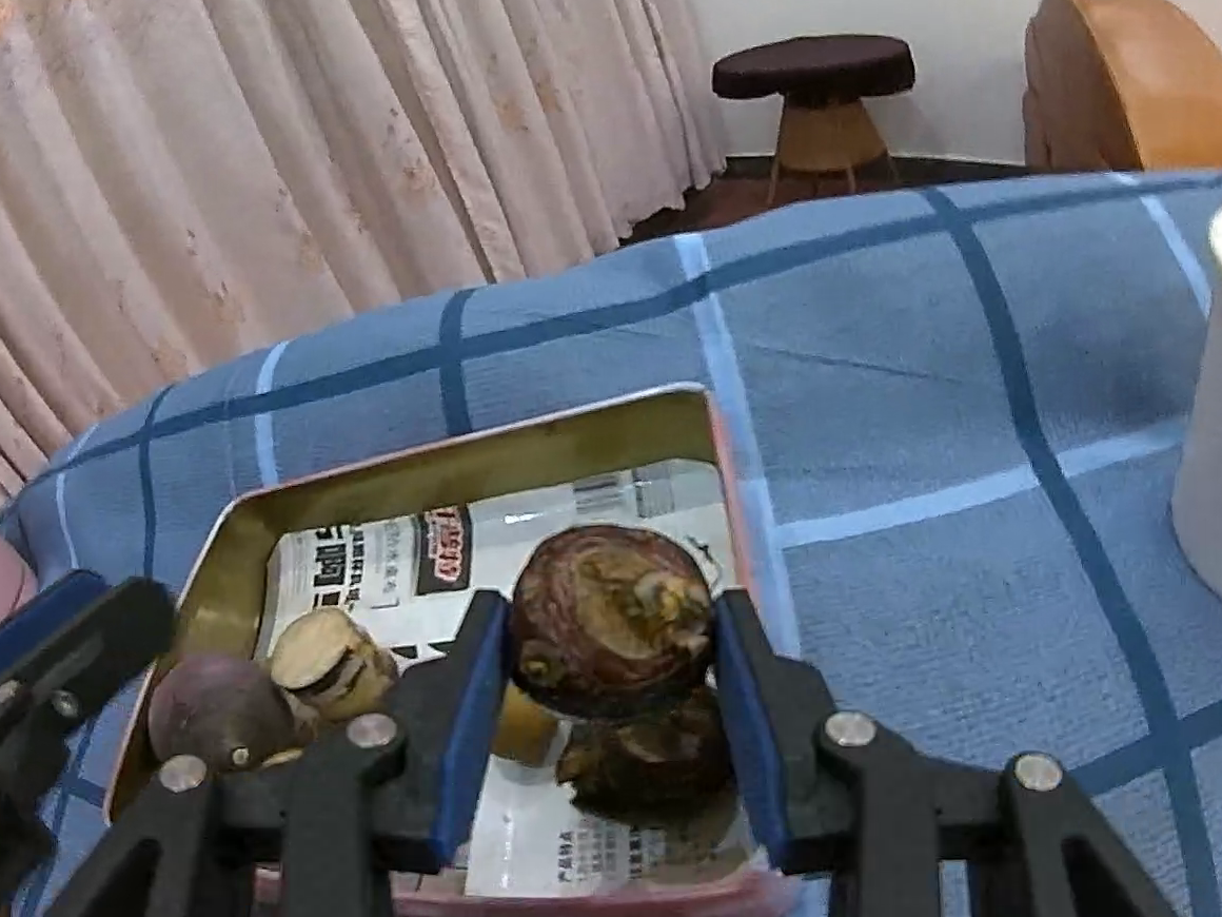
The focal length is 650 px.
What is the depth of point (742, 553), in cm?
15.2
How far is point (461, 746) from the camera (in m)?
0.079
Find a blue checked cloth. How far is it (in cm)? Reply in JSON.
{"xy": [949, 384], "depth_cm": 20.3}
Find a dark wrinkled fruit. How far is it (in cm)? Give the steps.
Location: (610, 626)
Edges: (510, 622), (710, 622)
Size in pixels = 710 − 510 = 200 px
Actual size ≈ 3.4 cm
Depth = focal length × actual size / size in pixels = 650 × 3.4 / 200 = 11.1 cm
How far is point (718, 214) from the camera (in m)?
2.096
